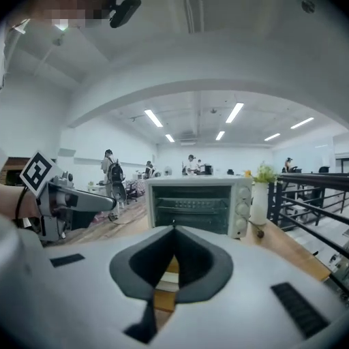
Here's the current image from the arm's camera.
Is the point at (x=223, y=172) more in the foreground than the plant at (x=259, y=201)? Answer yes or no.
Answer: no
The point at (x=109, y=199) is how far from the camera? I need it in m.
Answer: around 0.17 meters
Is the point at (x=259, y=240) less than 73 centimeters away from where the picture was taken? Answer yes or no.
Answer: yes
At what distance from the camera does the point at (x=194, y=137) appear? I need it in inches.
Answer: around 218 inches
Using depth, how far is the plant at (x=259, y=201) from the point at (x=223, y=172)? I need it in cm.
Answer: around 521 centimeters
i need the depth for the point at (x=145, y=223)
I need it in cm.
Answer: around 56 centimeters
